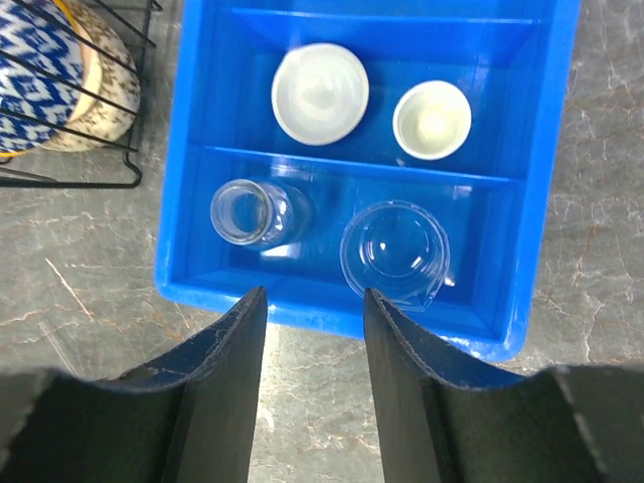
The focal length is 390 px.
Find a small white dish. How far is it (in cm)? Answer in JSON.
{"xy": [320, 83], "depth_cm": 26.5}
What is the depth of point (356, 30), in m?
0.239
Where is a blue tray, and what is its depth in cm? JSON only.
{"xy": [504, 50], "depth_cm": 23.9}
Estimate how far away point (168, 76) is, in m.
0.309
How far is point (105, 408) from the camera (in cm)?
4.2
